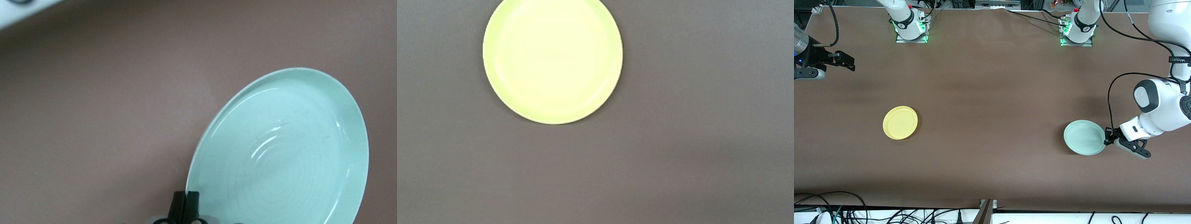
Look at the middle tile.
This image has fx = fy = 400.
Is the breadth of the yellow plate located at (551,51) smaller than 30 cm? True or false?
true

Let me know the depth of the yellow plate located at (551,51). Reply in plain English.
In this image, the depth of the yellow plate located at (551,51) is roughly 53.6 cm.

